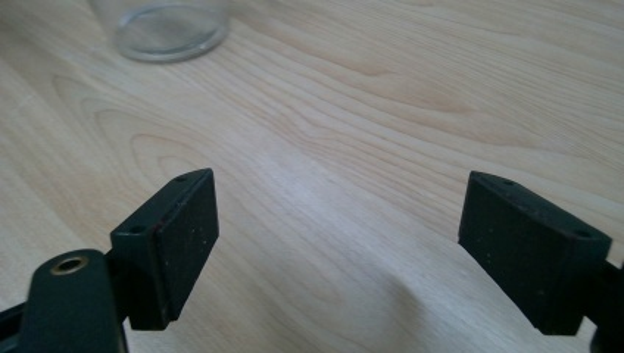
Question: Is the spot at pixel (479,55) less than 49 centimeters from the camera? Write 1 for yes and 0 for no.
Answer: 1

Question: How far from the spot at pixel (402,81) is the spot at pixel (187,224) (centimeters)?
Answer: Just about 15.6 centimeters.

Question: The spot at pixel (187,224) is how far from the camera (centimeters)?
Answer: About 7.8 centimeters from the camera.

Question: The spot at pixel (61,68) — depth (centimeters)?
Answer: Close to 18.8 centimeters.

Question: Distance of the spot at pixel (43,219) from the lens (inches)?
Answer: Somewhere near 5.2 inches.

